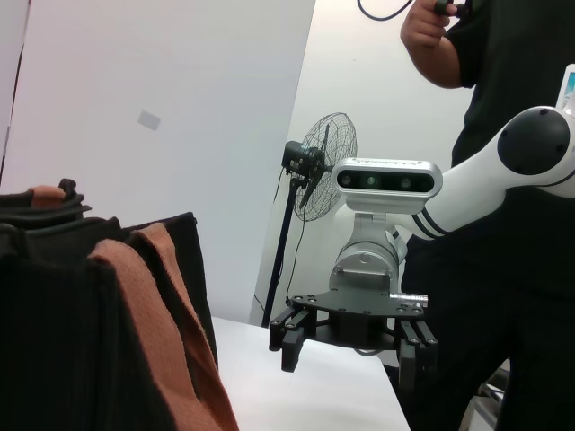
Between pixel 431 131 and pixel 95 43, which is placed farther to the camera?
pixel 431 131

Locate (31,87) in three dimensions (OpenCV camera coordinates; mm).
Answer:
(-363, -190, 804)

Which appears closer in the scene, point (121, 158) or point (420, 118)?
point (121, 158)

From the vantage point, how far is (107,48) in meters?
0.796

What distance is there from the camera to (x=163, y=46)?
2.602ft

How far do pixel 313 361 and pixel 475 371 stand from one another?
0.318 metres

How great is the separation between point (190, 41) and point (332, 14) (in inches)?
73.93

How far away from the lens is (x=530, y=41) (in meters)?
0.785

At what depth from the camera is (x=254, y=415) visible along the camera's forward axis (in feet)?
1.794

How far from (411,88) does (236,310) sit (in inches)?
77.84

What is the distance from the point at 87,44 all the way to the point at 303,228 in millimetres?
2095

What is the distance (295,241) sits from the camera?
284.3 centimetres

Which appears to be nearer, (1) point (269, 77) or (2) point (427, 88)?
(1) point (269, 77)

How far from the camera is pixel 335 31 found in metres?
2.515

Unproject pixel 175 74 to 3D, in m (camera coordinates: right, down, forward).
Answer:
(-0.153, -0.209, 0.796)

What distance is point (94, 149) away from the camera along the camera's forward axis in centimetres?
81.1

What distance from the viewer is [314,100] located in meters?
2.564
